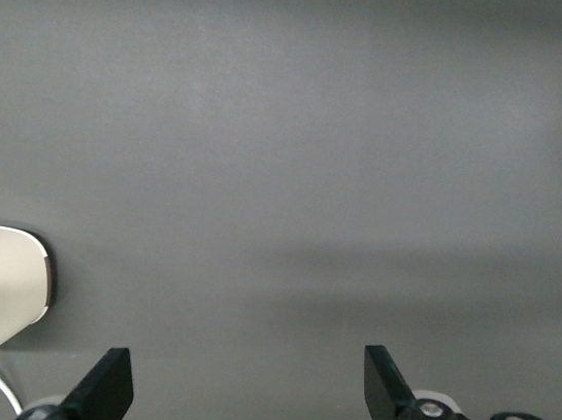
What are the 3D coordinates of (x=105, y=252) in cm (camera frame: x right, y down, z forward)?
(-23.5, 5.7, 52.9)

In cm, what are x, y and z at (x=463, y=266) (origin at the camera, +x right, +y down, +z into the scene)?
(24.4, 7.5, 53.4)

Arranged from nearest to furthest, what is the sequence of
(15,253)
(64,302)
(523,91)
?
(15,253), (523,91), (64,302)

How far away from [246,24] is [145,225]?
285 mm

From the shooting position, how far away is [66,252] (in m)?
0.529

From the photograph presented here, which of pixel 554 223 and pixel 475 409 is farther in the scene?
pixel 475 409

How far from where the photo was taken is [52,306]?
1.770 feet

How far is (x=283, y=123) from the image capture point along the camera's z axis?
0.506 m

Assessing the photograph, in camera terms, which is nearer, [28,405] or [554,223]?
[554,223]

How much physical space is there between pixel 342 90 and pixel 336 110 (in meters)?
0.026

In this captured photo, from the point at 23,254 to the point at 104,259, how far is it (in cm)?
9.5

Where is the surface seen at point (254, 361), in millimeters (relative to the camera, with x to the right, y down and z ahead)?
(-38, 213, 553)

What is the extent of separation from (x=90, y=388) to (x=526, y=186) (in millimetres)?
556

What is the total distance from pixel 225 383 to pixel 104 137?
37.3 centimetres

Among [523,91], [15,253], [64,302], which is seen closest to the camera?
[15,253]

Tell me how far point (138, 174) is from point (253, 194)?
150 mm

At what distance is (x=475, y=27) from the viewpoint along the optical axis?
19.36 inches

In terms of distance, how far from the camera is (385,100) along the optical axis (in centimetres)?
50.3

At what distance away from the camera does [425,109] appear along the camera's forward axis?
1.656ft

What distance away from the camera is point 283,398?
1.841 ft

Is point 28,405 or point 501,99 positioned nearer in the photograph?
point 501,99

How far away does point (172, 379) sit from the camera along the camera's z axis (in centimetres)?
55.6

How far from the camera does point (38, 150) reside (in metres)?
0.509
